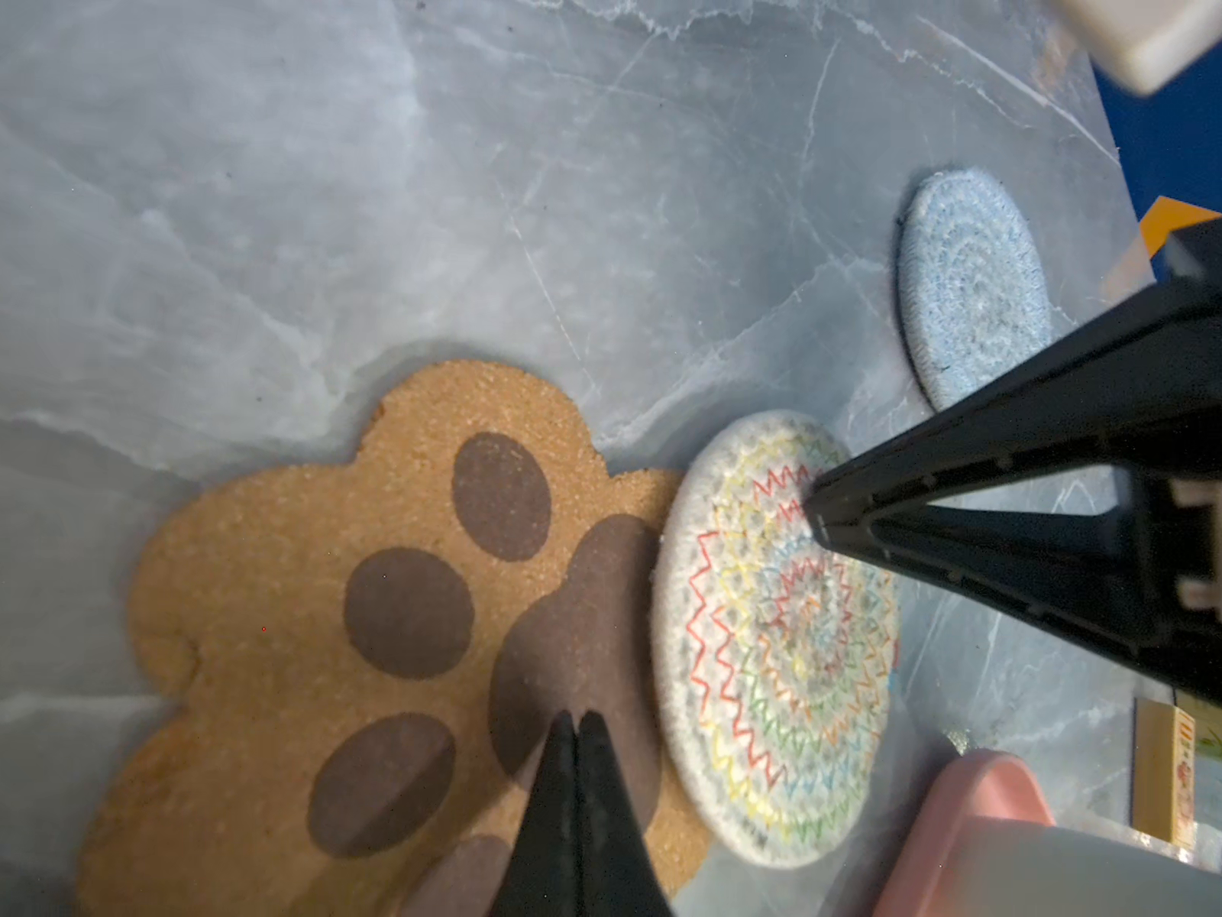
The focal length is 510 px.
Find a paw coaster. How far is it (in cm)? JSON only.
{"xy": [262, 556], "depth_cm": 8.2}
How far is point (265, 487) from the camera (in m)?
0.083
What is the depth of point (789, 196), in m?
0.163
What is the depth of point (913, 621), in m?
0.179
